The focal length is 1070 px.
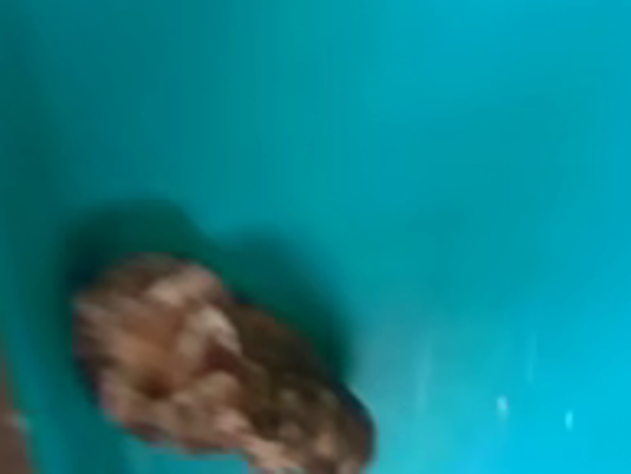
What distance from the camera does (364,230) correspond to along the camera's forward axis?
22.2 cm

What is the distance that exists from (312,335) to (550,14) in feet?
0.273

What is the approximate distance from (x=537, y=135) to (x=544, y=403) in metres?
0.062

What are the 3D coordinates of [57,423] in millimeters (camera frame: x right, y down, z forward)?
(-50, 36, 215)

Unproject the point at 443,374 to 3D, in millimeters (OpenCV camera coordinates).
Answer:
(28, 30, 234)

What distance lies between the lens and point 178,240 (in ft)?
0.721

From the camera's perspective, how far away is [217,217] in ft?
0.718

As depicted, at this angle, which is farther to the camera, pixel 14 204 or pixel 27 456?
pixel 27 456

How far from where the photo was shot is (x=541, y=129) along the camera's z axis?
0.714 feet

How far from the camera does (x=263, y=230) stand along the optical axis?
220 mm

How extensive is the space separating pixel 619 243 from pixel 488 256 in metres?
0.029

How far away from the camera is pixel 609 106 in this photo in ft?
0.712

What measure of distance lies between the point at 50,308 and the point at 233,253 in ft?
0.123

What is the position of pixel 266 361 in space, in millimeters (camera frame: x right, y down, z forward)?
(-9, 23, 207)

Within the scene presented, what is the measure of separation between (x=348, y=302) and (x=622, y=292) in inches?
2.39

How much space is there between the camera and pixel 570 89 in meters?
0.215

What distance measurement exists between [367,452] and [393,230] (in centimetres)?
4.6

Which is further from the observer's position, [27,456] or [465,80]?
[27,456]

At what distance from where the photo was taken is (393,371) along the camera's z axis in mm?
233

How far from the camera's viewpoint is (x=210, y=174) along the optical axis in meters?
0.216
